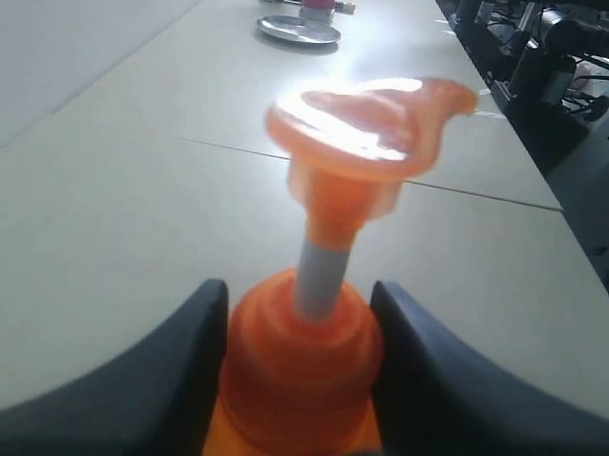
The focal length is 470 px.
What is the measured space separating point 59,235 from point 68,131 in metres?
0.196

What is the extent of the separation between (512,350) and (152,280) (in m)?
0.323

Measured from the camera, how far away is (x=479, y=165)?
0.675m

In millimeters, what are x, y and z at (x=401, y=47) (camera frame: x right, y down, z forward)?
(222, -360, 1065)

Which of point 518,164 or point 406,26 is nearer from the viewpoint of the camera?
point 518,164

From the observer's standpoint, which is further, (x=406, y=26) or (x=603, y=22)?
(x=406, y=26)

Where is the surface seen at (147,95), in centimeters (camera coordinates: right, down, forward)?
(-22.8, -16.4, 69.4)

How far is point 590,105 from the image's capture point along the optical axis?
1007 mm

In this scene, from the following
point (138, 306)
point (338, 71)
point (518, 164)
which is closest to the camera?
point (138, 306)

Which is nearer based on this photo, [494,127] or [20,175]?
[20,175]

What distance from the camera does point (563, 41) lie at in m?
0.789

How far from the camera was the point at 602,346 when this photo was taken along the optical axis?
433 mm

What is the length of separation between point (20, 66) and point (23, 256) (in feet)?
0.800

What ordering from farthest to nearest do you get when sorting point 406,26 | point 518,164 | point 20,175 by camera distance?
point 406,26
point 518,164
point 20,175

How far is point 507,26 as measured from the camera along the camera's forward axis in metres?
1.325

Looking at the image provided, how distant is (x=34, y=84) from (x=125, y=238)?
0.853 feet

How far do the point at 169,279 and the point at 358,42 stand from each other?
804mm

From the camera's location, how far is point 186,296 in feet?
1.337

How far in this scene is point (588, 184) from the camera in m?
1.028

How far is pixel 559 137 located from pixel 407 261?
0.742 metres

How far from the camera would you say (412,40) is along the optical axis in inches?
44.30

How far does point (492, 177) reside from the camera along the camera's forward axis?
655 mm

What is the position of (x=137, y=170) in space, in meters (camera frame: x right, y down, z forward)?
(-0.191, -0.042, 0.543)
